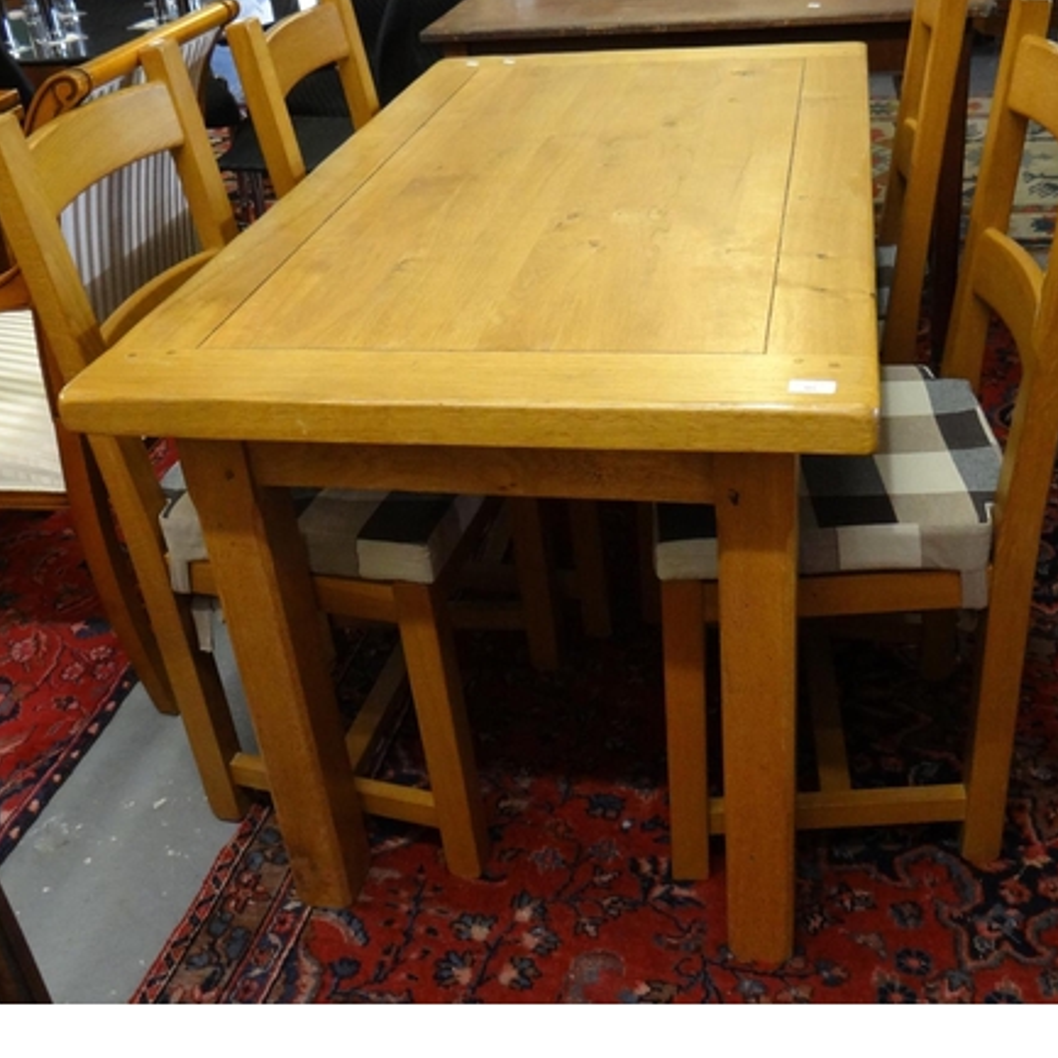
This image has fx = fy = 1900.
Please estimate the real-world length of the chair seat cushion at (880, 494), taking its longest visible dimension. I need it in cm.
I'd say 44.8 centimeters.
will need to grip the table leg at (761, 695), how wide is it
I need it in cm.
Maybe 8.7 centimeters.
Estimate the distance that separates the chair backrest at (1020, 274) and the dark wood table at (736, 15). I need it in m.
I get 1.327 meters.
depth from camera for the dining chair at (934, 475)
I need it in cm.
Estimated at 240.7 centimeters.
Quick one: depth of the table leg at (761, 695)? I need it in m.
Close to 2.262 meters.
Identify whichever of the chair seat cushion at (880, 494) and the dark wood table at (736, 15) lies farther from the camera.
The dark wood table.
